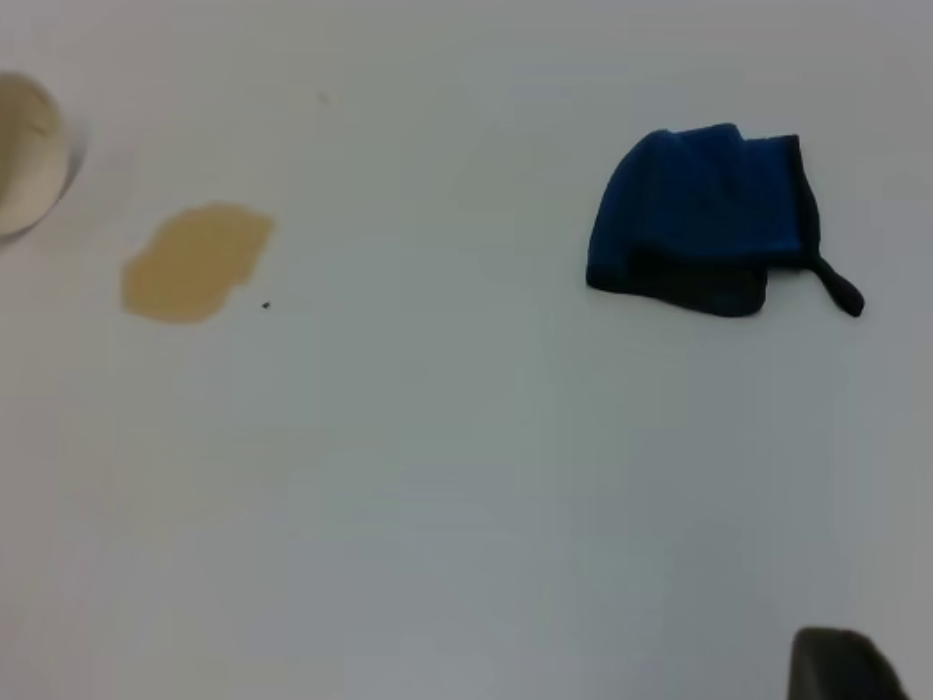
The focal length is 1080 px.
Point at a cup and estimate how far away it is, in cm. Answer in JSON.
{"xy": [8, 154], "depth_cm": 64.6}
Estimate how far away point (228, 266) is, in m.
0.62
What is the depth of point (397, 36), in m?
0.72
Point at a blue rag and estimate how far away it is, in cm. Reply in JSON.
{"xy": [704, 221], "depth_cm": 60.9}
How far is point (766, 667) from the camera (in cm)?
48.5
